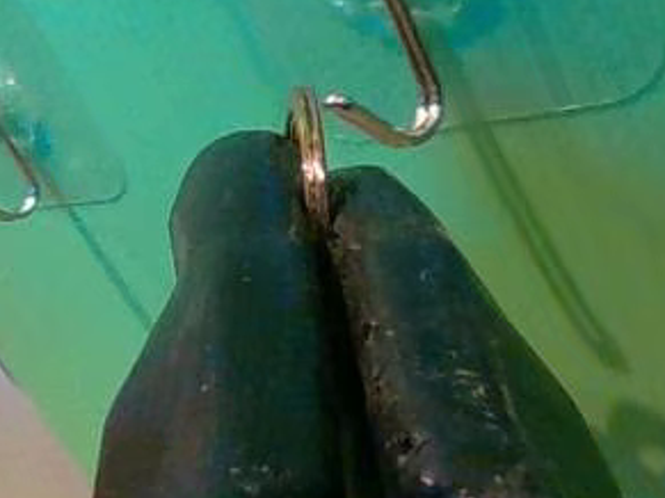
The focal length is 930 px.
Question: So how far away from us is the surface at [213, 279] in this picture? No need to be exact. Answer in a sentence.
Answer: The range from the camera to the surface at [213, 279] is 7 cm.

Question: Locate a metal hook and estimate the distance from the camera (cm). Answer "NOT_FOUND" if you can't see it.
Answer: [421, 71], 12 cm

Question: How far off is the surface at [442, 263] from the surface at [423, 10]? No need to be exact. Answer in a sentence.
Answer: Measured point to point, the surface at [423, 10] and the surface at [442, 263] are 5 cm apart.

